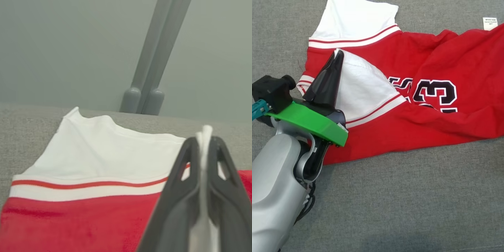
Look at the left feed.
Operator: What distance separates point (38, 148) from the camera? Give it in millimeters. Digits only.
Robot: 247
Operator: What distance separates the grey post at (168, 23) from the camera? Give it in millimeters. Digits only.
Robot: 590
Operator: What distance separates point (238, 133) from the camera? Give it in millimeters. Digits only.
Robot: 365
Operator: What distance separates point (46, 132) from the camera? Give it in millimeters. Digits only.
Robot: 269
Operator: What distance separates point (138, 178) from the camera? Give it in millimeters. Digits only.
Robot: 229
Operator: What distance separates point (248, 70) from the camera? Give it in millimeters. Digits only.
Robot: 714
